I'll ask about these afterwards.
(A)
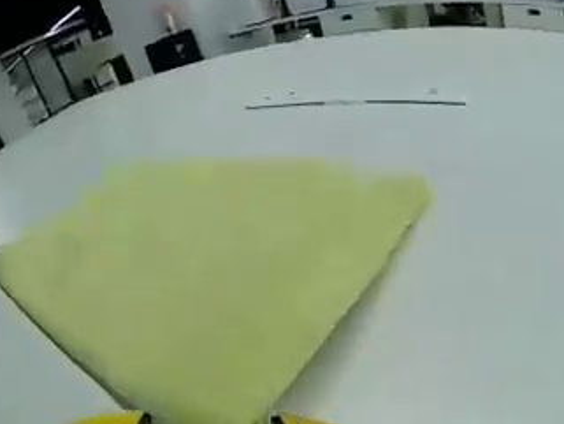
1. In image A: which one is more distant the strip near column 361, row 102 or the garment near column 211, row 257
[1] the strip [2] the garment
[1]
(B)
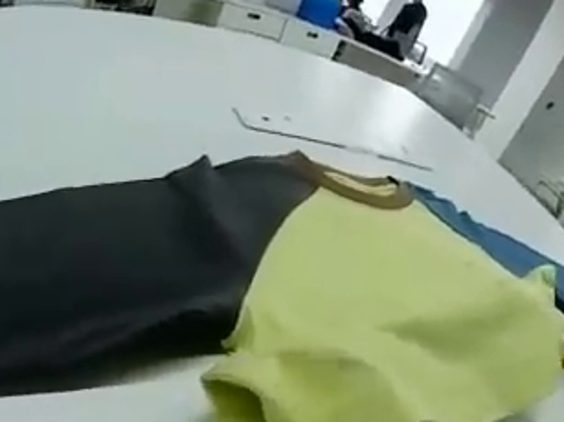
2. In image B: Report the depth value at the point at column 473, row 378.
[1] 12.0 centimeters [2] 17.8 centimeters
[2]
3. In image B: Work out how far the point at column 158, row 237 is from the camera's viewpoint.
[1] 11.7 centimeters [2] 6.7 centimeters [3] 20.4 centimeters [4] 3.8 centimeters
[3]
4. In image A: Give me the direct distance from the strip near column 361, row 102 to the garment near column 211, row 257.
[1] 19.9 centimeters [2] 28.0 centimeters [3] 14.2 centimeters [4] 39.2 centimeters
[2]
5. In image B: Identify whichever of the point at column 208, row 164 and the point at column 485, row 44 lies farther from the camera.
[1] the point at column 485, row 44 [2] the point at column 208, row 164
[1]
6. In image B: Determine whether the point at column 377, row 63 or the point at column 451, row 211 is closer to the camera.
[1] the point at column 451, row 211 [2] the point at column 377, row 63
[1]
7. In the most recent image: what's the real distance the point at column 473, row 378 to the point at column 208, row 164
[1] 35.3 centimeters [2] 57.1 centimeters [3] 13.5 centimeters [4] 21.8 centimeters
[4]
